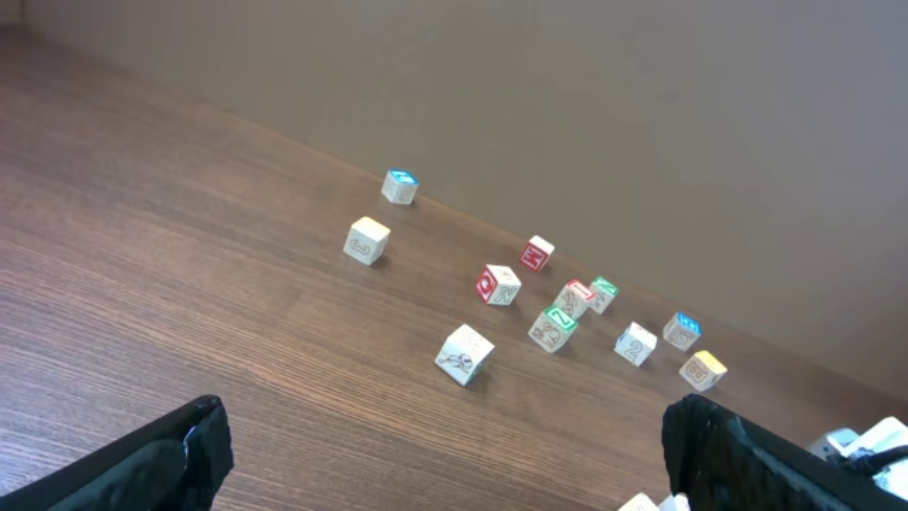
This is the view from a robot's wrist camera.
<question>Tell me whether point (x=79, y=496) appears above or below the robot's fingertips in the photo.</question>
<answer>In the photo, point (x=79, y=496) is below the robot's fingertips.</answer>
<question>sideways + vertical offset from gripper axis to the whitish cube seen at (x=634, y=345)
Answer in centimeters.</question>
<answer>Go 19.0 centimeters right and 22.5 centimeters down.</answer>
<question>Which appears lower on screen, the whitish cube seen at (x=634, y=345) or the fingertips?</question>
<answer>The fingertips are lower in the image.</answer>
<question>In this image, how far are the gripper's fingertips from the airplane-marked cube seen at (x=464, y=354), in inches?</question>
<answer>I estimate 10.2 inches.</answer>
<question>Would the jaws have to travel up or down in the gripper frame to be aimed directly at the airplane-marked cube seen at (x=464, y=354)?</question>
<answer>The gripper should go down.</answer>
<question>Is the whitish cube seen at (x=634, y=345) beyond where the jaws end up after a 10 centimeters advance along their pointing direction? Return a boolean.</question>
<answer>True</answer>
